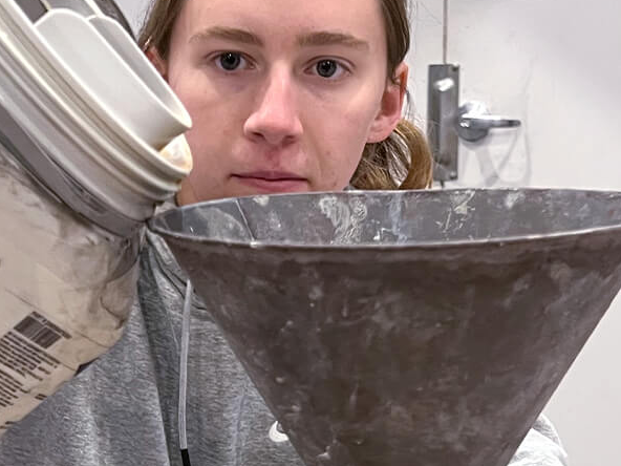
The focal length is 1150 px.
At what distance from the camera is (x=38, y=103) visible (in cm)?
57

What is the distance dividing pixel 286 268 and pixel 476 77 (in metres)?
2.30

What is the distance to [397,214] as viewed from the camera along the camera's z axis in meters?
0.77

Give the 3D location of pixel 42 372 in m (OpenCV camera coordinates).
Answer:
(-0.15, 0.08, 0.65)

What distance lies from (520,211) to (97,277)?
0.93 feet

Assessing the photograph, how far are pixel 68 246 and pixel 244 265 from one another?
98 mm

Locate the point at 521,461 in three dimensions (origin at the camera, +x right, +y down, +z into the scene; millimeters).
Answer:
(176, 193, 982)

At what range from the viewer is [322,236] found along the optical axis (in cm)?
76

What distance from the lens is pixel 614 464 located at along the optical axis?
2.84 meters

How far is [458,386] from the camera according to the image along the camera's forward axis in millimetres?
605

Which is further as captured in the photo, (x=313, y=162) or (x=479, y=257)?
(x=313, y=162)

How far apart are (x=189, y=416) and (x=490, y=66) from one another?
192 cm

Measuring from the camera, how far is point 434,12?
280 cm

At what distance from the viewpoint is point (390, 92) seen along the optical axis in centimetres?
114

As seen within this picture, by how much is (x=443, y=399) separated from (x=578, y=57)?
88.4 inches

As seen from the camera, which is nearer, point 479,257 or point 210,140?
point 479,257

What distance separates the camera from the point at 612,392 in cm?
281

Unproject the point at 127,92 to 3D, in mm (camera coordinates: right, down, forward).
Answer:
(-98, -74, 606)

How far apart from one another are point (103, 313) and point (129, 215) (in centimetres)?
6

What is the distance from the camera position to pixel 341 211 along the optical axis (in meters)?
0.76

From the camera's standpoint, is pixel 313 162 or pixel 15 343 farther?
pixel 313 162
